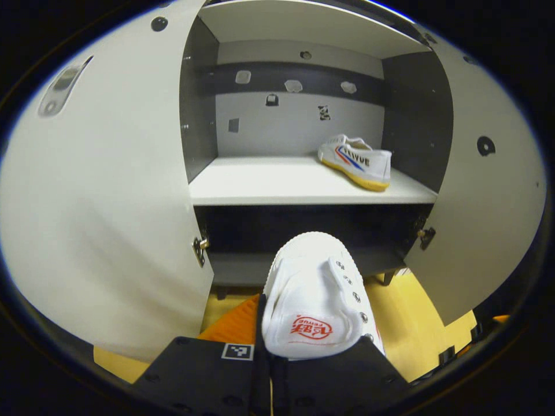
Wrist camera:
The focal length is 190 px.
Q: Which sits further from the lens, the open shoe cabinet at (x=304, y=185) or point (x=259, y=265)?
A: Point (x=259, y=265)
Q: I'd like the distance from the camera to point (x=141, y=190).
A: Roughly 13.6 cm
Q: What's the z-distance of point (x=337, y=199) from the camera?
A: Roughly 26.5 cm
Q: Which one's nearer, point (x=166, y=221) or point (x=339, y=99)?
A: Point (x=166, y=221)
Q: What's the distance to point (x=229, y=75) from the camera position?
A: Roughly 35.9 cm
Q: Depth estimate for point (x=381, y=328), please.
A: Roughly 30.4 cm
